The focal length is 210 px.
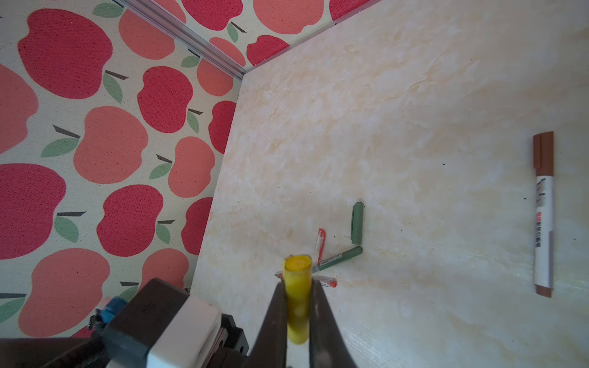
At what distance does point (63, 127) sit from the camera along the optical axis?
1.561 ft

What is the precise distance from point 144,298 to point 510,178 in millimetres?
324

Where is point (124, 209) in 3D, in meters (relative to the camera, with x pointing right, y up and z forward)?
(-0.470, -0.087, 0.559)

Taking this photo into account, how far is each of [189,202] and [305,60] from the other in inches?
21.20

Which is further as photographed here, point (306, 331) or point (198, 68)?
point (198, 68)

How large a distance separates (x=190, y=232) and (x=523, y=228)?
2.504ft

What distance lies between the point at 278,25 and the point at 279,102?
0.637 feet

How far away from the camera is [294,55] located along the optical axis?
1.758ft

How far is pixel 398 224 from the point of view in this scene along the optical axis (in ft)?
0.909

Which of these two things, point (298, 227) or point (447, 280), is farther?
point (298, 227)

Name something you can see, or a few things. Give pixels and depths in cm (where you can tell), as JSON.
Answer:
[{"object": "green pen", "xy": [341, 257], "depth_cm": 31.2}, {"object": "red cap", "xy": [320, 239], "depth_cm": 35.2}, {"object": "green cap", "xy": [357, 222], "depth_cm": 30.6}, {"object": "red pen", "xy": [327, 282]}, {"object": "yellow cap", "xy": [298, 299], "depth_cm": 8.2}]

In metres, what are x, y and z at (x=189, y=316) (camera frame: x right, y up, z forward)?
(-0.058, -0.070, 0.110)

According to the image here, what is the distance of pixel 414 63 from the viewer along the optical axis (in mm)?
312

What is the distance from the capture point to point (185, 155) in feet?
2.178

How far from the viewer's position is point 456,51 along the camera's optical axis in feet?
0.907

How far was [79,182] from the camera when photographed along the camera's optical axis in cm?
49.6

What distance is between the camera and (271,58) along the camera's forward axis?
2.115ft

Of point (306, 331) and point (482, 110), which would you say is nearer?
point (306, 331)
